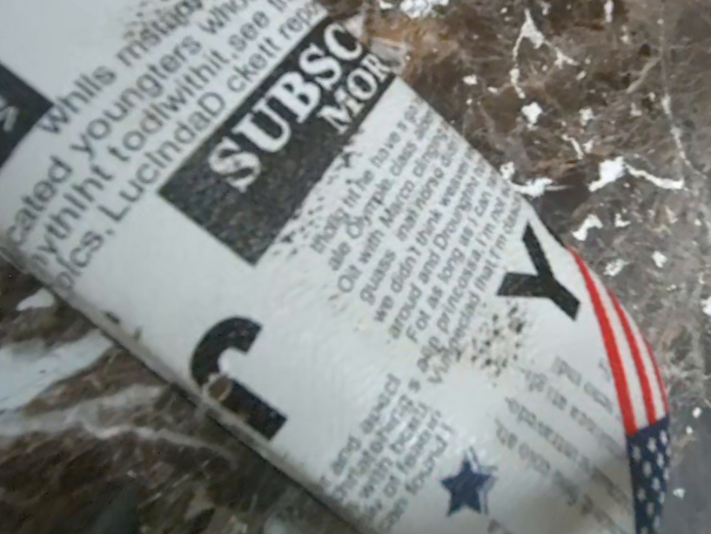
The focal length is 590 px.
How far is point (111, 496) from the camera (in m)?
0.090
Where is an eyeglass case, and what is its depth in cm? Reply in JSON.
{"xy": [228, 208], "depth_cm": 8.1}
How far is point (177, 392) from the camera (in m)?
0.108
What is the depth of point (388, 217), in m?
0.092
